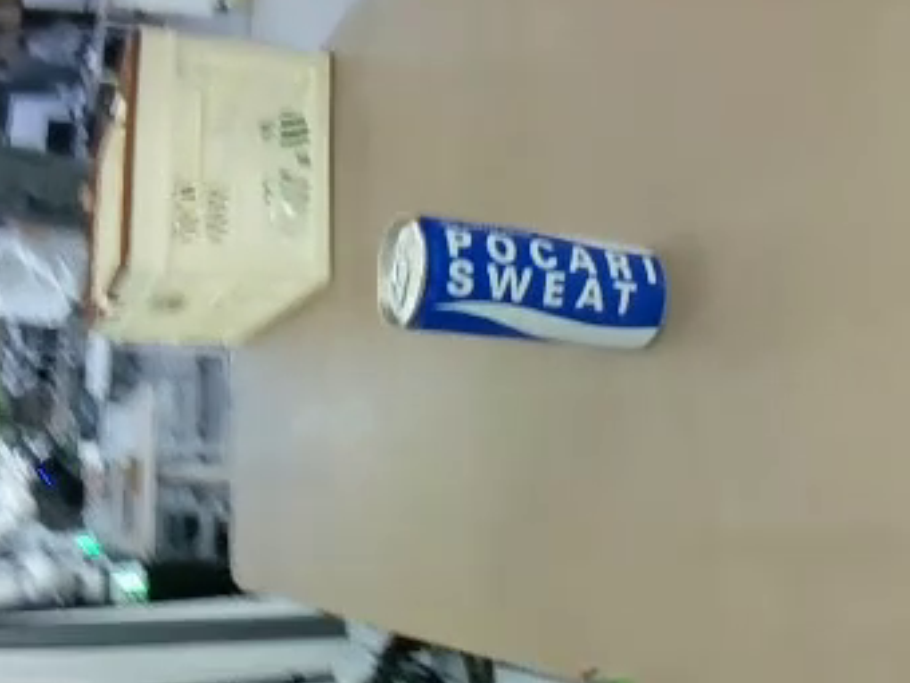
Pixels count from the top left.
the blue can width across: 1.9 inches
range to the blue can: 15.9 inches
